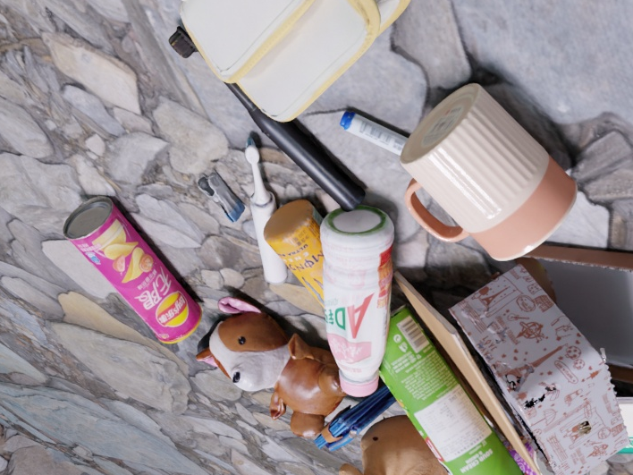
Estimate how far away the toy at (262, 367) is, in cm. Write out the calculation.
Edges: (197, 353), (336, 439)
Physical size across the line of sight ≈ 20.8 cm
Apparent size = √((336 - 197)² + (439 - 353)²) = 163 px
Focal length ≈ 820 px
Distance = focal length × physical size / apparent size = 820 × 20.8 / 163 = 104.6 cm
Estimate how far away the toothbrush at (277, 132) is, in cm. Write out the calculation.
Edges: (176, 29), (361, 203)
Physical size across the line of sight ≈ 21.8 cm
Apparent size = √((361 - 176)² + (203 - 29)²) = 254 px
Distance = focal length × physical size / apparent size = 820 × 21.8 / 254 = 70.4 cm
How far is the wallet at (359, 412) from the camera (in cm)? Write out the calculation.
Edges: (319, 447), (390, 390)
Physical size across the line of sight ≈ 12.0 cm
Apparent size = √((390 - 319)² + (447 - 390)²) = 91 px
Distance = focal length × physical size / apparent size = 820 × 12.0 / 91 = 108.1 cm
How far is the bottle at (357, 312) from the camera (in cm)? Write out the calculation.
Edges: (357, 206), (357, 397)
Physical size across the line of sight ≈ 18.5 cm
Apparent size = 397 - 206 = 191 px
Distance = focal length × physical size / apparent size = 820 × 18.5 / 191 = 79.4 cm
